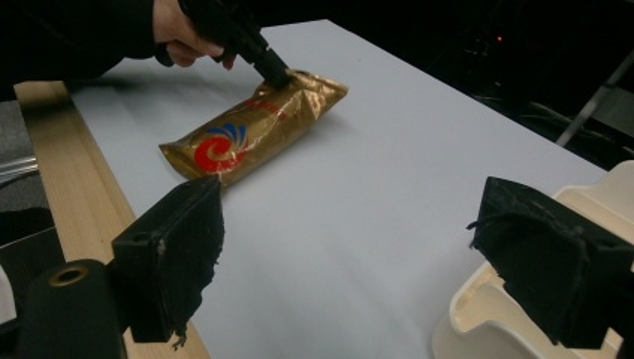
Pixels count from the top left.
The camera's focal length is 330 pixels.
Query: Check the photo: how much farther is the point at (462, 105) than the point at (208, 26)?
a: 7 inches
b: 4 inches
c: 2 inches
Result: a
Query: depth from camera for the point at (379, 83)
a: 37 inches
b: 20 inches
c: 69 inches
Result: b
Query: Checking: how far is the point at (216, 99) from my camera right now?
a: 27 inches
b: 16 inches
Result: b
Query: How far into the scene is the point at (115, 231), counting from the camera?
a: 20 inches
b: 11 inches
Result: b
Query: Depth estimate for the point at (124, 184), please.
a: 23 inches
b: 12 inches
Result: b
